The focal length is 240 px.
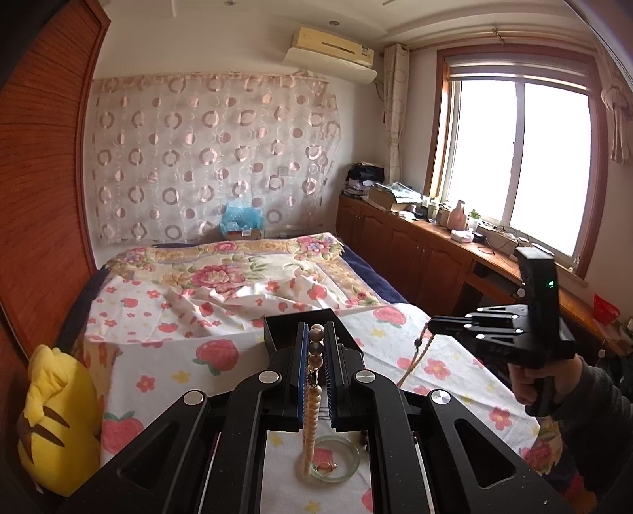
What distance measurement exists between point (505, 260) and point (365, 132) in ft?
5.961

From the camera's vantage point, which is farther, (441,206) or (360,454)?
(441,206)

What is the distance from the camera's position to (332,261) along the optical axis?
4.711 feet

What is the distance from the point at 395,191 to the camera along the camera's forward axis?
1.789 meters

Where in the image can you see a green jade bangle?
(336,458)

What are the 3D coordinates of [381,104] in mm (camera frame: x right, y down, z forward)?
(696, -1751, 2085)

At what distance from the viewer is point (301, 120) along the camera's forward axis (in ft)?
6.152

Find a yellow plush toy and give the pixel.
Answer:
(59, 415)

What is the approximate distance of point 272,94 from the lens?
1.667 meters

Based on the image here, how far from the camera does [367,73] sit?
170.2 cm

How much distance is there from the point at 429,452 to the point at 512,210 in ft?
6.340

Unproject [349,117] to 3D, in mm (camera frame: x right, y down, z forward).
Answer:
(326, -1494, 2046)

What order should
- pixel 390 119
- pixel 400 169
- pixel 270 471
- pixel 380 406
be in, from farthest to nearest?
pixel 400 169 → pixel 390 119 → pixel 270 471 → pixel 380 406

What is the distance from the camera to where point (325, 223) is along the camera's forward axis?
8.073 feet

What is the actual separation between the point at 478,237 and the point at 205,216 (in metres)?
2.167

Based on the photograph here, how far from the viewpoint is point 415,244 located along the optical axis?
5.321 feet

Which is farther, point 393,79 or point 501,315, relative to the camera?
point 393,79

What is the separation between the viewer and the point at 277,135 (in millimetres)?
1870

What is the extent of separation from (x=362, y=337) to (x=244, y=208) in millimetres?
1875

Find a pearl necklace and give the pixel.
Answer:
(311, 411)
